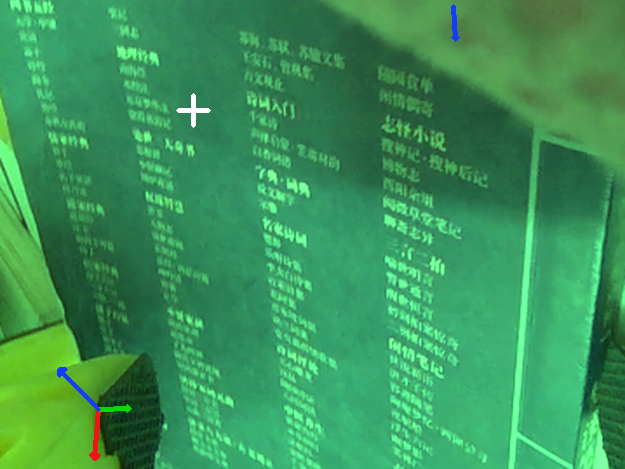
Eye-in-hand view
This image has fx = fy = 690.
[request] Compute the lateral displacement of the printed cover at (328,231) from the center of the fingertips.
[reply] Left: 0.8 cm.
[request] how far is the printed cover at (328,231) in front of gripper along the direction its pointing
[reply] 2.4 cm.
